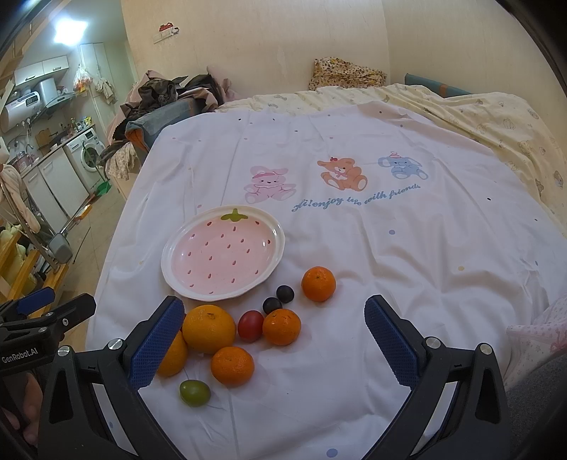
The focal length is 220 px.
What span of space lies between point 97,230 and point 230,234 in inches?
70.45

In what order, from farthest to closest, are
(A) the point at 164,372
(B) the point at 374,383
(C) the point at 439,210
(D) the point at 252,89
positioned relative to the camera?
(D) the point at 252,89 → (C) the point at 439,210 → (A) the point at 164,372 → (B) the point at 374,383

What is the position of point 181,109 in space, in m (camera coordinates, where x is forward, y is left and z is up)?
(0.746, 0.393, 0.527)

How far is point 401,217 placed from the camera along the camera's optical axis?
0.328m

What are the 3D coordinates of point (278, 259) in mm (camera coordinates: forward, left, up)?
(297, -5, -33)

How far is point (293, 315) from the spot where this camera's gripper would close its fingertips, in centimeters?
11.4

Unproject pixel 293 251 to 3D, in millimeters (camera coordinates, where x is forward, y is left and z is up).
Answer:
(328, -27, -24)

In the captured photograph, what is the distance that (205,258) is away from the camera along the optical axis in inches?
13.66

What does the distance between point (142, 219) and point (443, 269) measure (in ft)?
1.802

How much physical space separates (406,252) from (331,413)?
240mm

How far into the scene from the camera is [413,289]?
236 mm

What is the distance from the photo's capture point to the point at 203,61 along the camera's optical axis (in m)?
1.192

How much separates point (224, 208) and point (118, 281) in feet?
0.774

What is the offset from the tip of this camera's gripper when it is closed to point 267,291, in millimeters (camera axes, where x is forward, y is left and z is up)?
(158, 11, -39)

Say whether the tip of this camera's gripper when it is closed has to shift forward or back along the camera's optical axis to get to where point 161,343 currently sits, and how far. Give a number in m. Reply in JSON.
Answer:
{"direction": "back", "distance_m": 0.048}

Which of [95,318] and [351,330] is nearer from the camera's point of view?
[351,330]

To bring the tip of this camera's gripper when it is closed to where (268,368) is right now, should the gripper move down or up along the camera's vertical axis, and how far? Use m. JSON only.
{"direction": "down", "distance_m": 0.102}

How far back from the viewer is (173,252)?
336mm

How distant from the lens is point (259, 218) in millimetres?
377

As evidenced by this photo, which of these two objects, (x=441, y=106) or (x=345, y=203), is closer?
(x=345, y=203)

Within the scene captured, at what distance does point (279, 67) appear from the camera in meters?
1.301

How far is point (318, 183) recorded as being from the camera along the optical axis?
441 mm

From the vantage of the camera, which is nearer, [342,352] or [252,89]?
[342,352]

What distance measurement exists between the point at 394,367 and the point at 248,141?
2.142 feet

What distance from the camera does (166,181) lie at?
498mm

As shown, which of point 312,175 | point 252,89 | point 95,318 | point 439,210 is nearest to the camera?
point 95,318

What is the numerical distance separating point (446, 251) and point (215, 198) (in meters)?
0.446
